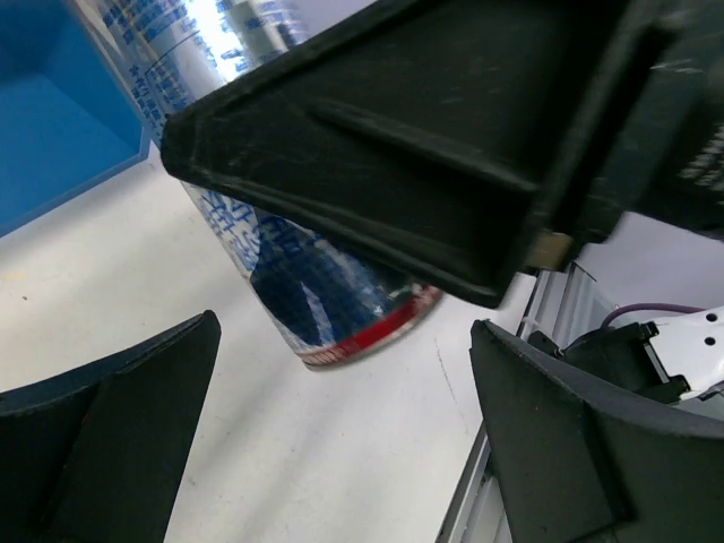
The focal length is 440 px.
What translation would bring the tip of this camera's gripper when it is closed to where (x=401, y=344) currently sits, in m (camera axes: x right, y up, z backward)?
(0.046, -0.052, -0.292)

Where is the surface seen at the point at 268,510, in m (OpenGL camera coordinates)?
(-0.064, -0.166, -0.309)

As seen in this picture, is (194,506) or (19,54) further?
(19,54)

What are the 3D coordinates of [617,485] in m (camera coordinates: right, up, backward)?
(0.038, -0.031, -0.065)

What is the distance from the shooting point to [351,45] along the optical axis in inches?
3.20

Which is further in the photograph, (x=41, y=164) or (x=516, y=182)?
(x=41, y=164)

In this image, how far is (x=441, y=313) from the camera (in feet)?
1.606

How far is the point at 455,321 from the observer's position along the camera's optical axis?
494 millimetres

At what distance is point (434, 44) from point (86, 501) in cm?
10.5

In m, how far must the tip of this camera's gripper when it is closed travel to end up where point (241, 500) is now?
0.222

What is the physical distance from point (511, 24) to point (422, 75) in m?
0.018

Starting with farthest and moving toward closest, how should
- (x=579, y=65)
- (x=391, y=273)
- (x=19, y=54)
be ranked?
1. (x=19, y=54)
2. (x=391, y=273)
3. (x=579, y=65)

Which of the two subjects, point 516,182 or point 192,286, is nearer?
point 516,182

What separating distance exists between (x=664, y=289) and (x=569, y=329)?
190mm

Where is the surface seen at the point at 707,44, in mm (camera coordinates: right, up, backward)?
(57, 38, -72)

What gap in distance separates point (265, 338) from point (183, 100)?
29.4cm

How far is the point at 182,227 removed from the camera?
1.290 feet

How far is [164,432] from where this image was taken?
0.110 meters

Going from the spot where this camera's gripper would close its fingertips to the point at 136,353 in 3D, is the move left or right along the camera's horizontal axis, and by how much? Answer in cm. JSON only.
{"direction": "left", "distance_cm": 4.8}

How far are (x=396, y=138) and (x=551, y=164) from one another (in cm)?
2.8

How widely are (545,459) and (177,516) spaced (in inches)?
10.83

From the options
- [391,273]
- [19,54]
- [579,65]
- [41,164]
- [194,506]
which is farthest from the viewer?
[19,54]

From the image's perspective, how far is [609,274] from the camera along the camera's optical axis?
0.663m

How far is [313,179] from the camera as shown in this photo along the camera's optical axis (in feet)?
0.301

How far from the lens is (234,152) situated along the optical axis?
91 mm

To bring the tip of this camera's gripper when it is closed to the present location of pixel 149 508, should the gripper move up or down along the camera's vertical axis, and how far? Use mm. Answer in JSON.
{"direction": "down", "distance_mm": 38}

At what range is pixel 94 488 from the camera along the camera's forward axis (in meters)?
0.082
